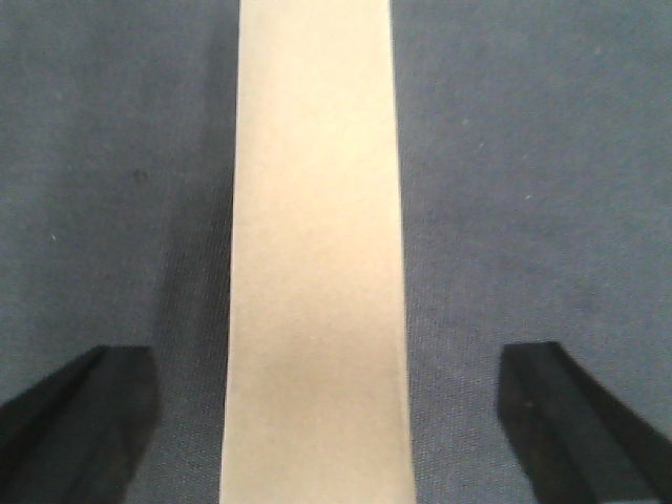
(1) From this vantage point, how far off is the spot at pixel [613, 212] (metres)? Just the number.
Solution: 0.34
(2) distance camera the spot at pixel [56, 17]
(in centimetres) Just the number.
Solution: 34
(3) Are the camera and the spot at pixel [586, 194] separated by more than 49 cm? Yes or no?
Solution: No.
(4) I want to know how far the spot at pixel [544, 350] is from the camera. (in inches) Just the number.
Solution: 4
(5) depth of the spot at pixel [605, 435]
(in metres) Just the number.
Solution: 0.08
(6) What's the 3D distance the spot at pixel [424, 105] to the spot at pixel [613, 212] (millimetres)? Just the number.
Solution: 140
